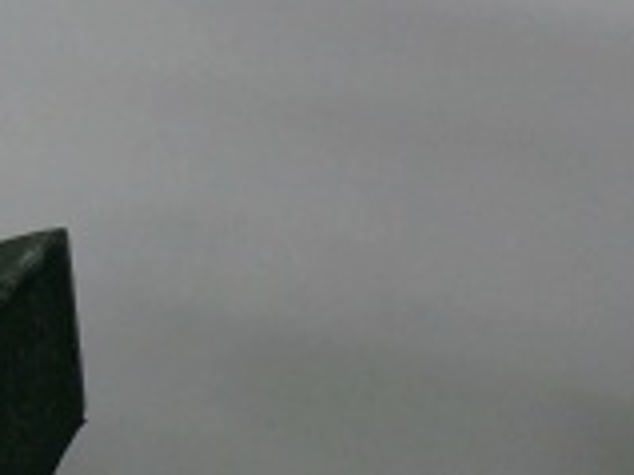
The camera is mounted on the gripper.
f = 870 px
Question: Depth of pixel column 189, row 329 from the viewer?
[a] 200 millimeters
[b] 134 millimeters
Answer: b

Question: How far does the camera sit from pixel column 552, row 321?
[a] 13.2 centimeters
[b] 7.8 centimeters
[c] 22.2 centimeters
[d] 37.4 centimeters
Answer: a

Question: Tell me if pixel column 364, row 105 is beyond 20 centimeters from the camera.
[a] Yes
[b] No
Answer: b

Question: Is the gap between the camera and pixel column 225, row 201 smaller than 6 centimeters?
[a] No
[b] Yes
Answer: a

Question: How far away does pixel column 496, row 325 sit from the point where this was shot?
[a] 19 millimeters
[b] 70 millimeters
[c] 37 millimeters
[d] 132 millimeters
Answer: d

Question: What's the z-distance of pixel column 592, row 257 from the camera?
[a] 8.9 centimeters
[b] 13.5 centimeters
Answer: b

